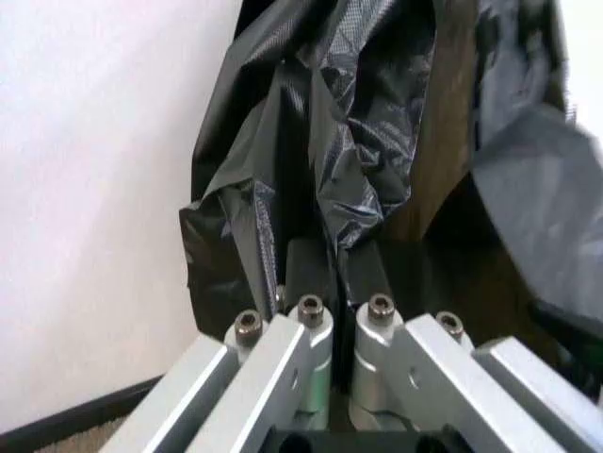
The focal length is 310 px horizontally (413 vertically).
The distance between the camera and the spot at pixel (132,208) comes out to 10.5 inches.
Measured point to point, the spot at pixel (126,261) and the spot at pixel (65,191) are 2.8 inches apart.
The extra depth of the spot at pixel (21,396) over the spot at pixel (138,145) is 2.6 inches.
The vector from the spot at pixel (169,127) to the spot at pixel (132,208) has a length of 2.6 inches.
As the crow flies, the spot at pixel (138,145) to the spot at pixel (21,396) is 9.7 inches.
Measured from the camera, the spot at pixel (172,136) is 10.0 inches away.
The picture puts the spot at pixel (65,191) at a depth of 9.4 inches.
Seen from the camera, the spot at pixel (169,127) lies at a depth of 9.8 inches.
